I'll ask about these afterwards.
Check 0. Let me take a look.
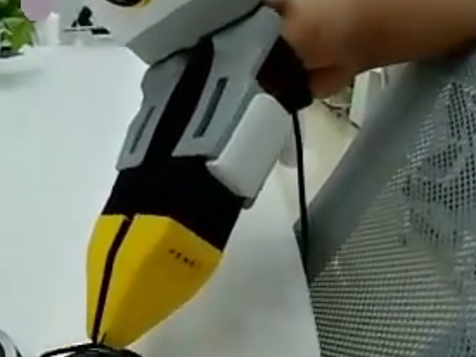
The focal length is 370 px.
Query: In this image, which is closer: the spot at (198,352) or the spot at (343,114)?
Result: Of the spot at (198,352) and the spot at (343,114), the lower depth value goes to the spot at (198,352).
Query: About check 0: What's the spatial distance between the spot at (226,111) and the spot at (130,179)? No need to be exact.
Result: From the spot at (226,111) to the spot at (130,179) it is 2 inches.
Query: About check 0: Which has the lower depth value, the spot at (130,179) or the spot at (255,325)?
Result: Comparing the spot at (130,179) with the spot at (255,325), the nearer to the camera is the spot at (130,179).
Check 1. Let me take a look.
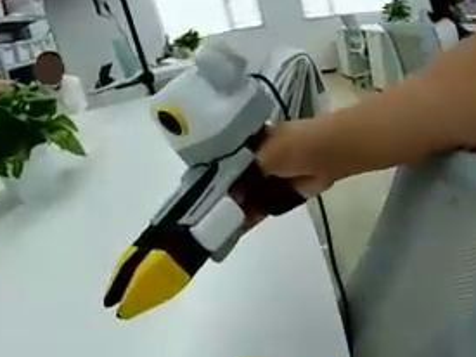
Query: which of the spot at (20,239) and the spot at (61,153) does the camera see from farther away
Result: Of the spot at (20,239) and the spot at (61,153), the one sitting further away is the spot at (61,153).
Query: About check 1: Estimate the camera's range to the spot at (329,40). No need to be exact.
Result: The spot at (329,40) has a depth from the camera of 229 inches.
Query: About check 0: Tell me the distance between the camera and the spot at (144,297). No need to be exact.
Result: In camera coordinates, the spot at (144,297) has a depth of 4 inches.
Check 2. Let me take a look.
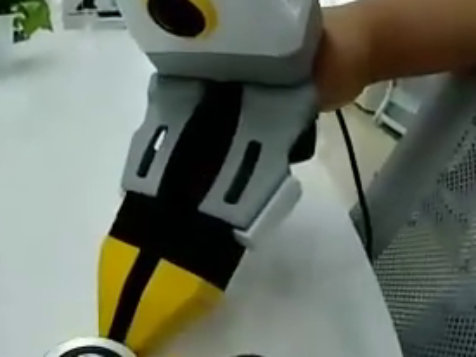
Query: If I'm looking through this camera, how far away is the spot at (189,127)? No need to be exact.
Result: The spot at (189,127) has a depth from the camera of 6 inches.
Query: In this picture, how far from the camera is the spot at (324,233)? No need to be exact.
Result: The spot at (324,233) has a depth from the camera of 10 inches.
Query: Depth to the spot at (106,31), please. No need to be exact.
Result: From the look of it, the spot at (106,31) is 61 inches from the camera.
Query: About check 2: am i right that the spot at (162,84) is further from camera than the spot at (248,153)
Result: yep
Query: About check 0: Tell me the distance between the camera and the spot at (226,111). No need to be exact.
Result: Looking through the camera, the spot at (226,111) is about 5 inches away.
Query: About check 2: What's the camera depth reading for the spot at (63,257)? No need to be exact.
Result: Seen from the camera, the spot at (63,257) lies at a depth of 7 inches.
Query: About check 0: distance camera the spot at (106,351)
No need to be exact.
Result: The scene depth at the spot at (106,351) is 5 inches.
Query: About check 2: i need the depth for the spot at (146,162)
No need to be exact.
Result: The camera is separated from the spot at (146,162) by 6 inches.
